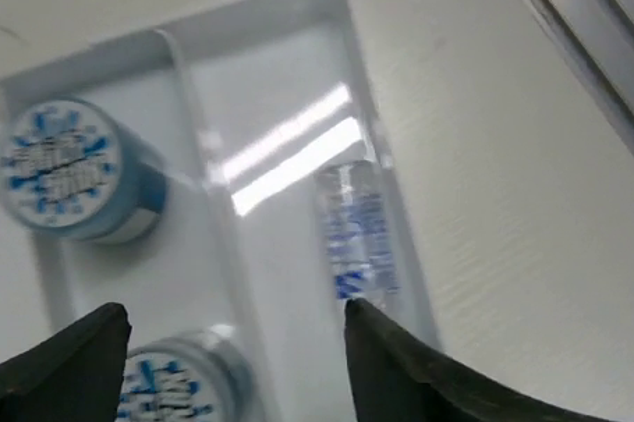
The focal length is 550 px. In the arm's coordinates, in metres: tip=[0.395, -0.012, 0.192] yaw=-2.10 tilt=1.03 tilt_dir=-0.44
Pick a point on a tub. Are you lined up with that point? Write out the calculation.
Tub: at (180, 415)
Where the gripper would land if lowered straight down: (290, 317)
Gap right in the image ≈ -0.042 m
Gap up in the image ≈ -0.042 m
Image right, in the arm's axes = (cos(yaw), sin(yaw)) = (cos(-2.10), sin(-2.10)) = (-0.505, -0.863)
Image up, in the arm's axes = (-sin(yaw), cos(yaw)) = (0.863, -0.505)
Move = gap right × image right + gap up × image up = -0.042 × (-0.505, -0.863) + (-0.042) × (0.863, -0.505) = (-0.015, 0.057) m
Target = tip + move = (0.395, -0.012) + (-0.015, 0.057) = (0.380, 0.045) m
Distance to move = √((-0.015)² + 0.057²) = 0.059 m
Lined up (within 0.02 m)? 0.059 ≥ 0.02, so no
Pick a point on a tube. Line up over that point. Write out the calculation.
Tube: at (358, 234)
Where the gripper would land if lowered straight down: (290, 317)
Gap right in the image ≈ 0.038 m
Gap up in the image ≈ 0.043 m
Image right, in the arm's axes = (cos(yaw), sin(yaw)) = (cos(-2.10), sin(-2.10)) = (-0.505, -0.863)
Image up, in the arm's axes = (-sin(yaw), cos(yaw)) = (0.863, -0.505)
Move = gap right × image right + gap up × image up = 0.038 × (-0.505, -0.863) + 0.043 × (0.863, -0.505) = (0.018, -0.055) m
Target = tip + move = (0.395, -0.012) + (0.018, -0.055) = (0.413, -0.067) m
Distance to move = √(0.018² + (-0.055)²) = 0.058 m
Lined up before the move (within 0.02 m)? 0.058 ≥ 0.02, so no
